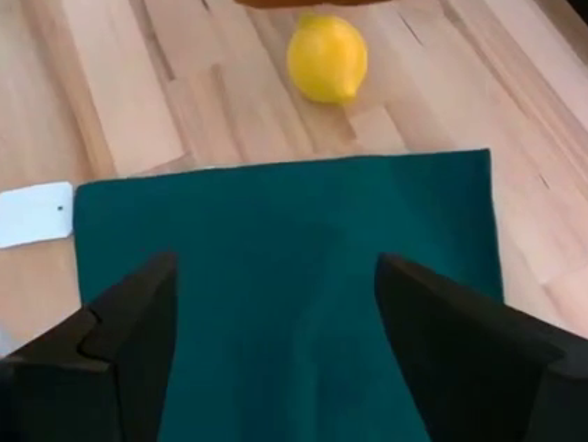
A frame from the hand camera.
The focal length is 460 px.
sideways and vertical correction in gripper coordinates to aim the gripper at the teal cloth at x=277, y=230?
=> Right 1.4 cm, down 4.8 cm
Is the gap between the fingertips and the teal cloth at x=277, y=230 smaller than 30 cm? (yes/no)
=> Yes
